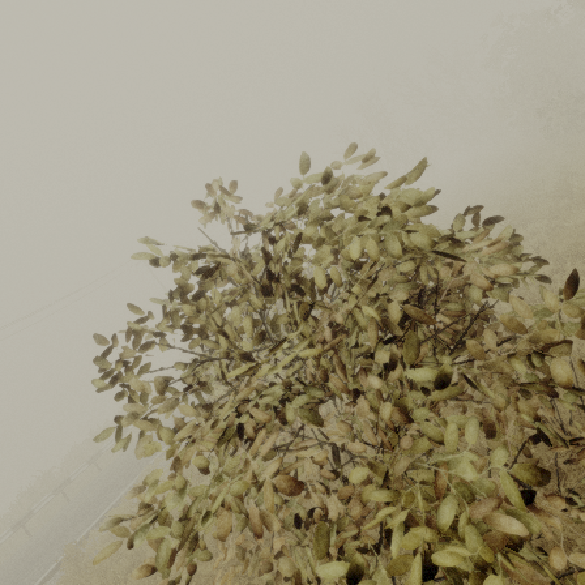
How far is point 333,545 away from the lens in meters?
2.45

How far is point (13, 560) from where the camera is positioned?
572 inches

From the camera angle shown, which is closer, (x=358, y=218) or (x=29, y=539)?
(x=358, y=218)

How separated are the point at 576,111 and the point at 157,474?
21.5m

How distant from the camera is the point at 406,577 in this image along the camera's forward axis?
3822mm

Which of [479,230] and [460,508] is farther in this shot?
[479,230]

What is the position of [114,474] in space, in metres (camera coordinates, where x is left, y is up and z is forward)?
(7.25, -7.29, 16.73)

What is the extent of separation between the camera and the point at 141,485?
8.10ft

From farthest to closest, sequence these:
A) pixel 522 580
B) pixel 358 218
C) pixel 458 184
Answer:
pixel 458 184 > pixel 358 218 > pixel 522 580

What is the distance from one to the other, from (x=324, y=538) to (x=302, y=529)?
1739mm

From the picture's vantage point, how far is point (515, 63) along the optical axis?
1129 inches

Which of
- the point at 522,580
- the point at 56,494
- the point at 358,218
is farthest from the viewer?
the point at 56,494

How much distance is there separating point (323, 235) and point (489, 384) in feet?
5.03

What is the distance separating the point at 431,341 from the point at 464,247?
2.02 ft

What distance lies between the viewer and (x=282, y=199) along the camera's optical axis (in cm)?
258

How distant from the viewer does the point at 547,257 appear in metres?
8.50

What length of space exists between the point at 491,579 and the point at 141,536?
141 centimetres

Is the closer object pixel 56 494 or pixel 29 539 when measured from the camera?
pixel 29 539

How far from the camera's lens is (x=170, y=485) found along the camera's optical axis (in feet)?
7.12

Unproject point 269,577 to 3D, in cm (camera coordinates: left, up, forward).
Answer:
(22, -245, 375)

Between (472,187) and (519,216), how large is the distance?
45.9 ft

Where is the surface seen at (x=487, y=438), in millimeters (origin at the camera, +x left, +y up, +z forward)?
(-1257, -939, 2913)

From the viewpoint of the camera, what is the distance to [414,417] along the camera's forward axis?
200cm
